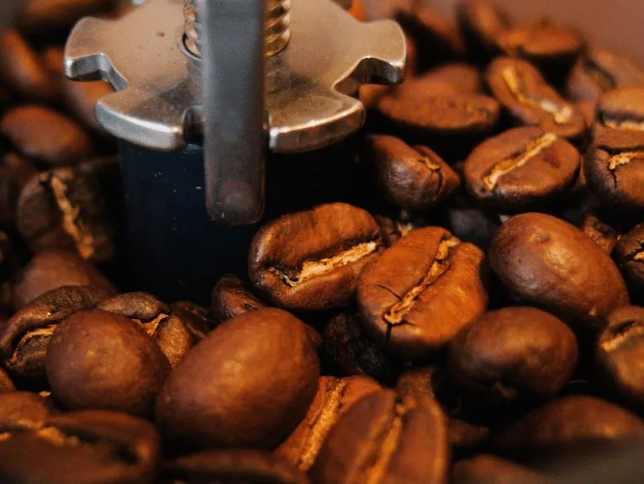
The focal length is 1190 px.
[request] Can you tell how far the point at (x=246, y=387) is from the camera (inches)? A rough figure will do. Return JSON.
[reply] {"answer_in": 3}
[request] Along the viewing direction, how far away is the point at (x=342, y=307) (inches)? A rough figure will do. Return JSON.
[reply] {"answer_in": 4}
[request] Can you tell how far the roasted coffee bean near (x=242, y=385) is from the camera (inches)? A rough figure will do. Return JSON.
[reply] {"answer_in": 3}
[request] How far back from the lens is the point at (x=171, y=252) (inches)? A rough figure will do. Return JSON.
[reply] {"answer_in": 4}
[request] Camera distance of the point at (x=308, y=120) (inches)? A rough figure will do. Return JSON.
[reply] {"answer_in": 3}
